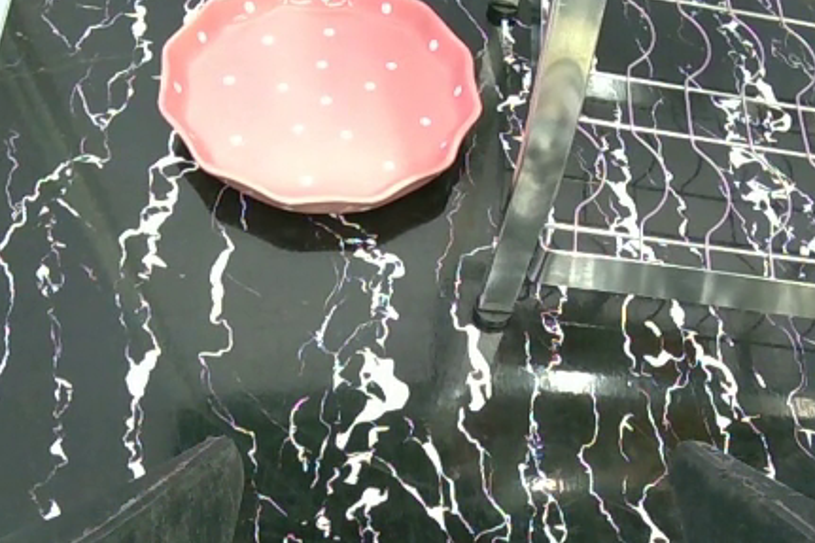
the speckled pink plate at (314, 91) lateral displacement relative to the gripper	left: 10.1 cm
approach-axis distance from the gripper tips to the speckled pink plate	35.5 cm
